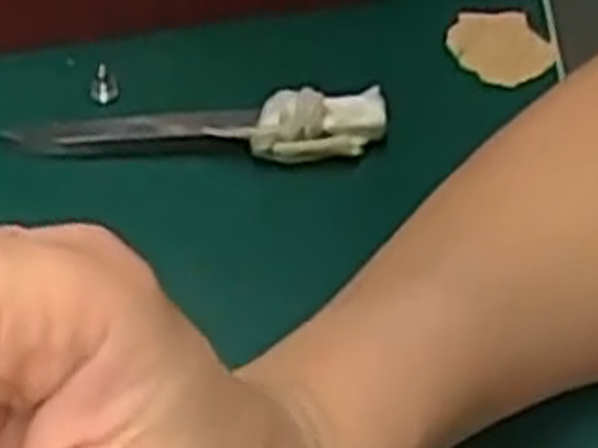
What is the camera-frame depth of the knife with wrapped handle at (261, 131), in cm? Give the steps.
Edge pixels: (17, 147), (388, 107)
Actual size parallel to the image plane ≈ 10.4 cm
Apparent size = √((388 - 17)² + (147 - 107)²) = 373 px
Focal length ≈ 1230 px
Depth = focal length × actual size / apparent size = 1230 × 10.4 / 373 = 34.3 cm
